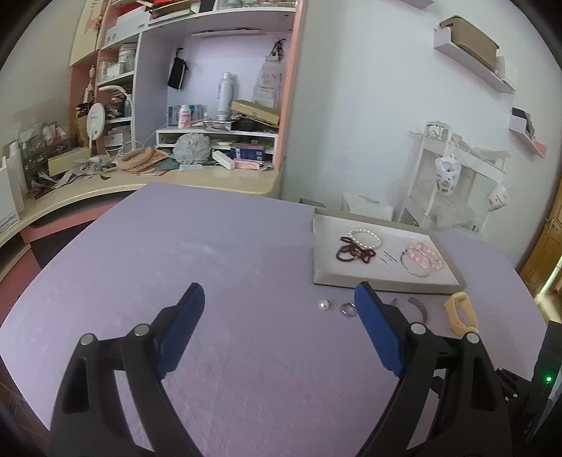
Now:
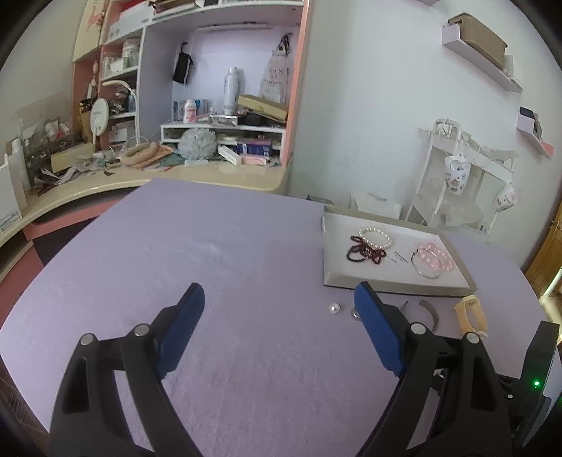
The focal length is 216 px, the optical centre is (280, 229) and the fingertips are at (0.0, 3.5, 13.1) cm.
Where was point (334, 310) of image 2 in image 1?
[324, 306]
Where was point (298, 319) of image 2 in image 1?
[289, 315]
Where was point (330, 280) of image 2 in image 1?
[319, 278]
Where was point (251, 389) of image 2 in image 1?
[243, 382]
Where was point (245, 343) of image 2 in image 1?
[238, 338]
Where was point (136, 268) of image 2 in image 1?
[132, 269]
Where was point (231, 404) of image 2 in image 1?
[224, 397]
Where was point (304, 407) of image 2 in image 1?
[295, 400]
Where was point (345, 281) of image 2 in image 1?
[334, 279]
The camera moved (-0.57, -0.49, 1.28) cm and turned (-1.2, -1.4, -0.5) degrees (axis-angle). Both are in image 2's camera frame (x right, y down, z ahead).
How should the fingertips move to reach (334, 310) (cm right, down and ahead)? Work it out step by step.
Match in image 1: (324, 306)
Lens distortion: small
Corrected for the turn = (324, 306) rotated by (1.2, 1.4, 0.5) degrees = (329, 302)
Parallax in y = 302 - 310 = -8 px, too small to triangulate
Depth ≈ 24.5 cm
Right of the camera ≈ 6.7 cm
Down from the camera ≈ 9.8 cm
Offset = (right, down, depth) - fingertips = (6.7, 9.8, 24.5) - (0.0, 3.5, 13.1) = (6.7, 6.3, 11.4) cm
Between the fingers? no
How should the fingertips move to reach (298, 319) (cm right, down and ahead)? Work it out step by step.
Match in image 1: (289, 315)
Lens distortion: small
Corrected for the turn = (289, 315) rotated by (1.2, 1.4, 0.5) degrees = (293, 310)
Parallax in y = 310 - 319 = -9 px, too small to triangulate
Depth ≈ 23.5 cm
Right of the camera ≈ 2.1 cm
Down from the camera ≈ 10.3 cm
Offset = (right, down, depth) - fingertips = (2.1, 10.3, 23.5) - (0.0, 3.5, 13.1) = (2.1, 6.8, 10.4) cm
Between the fingers? no
